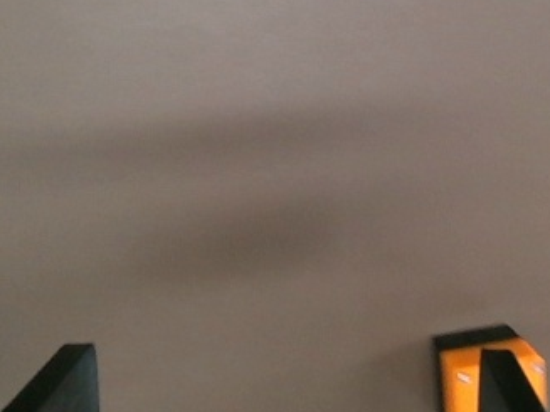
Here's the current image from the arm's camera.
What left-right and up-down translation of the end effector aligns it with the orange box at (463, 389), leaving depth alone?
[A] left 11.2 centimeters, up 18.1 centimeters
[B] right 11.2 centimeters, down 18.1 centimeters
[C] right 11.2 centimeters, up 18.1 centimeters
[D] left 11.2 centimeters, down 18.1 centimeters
[B] right 11.2 centimeters, down 18.1 centimeters
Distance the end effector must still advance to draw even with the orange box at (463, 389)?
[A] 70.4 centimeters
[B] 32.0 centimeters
[B] 32.0 centimeters
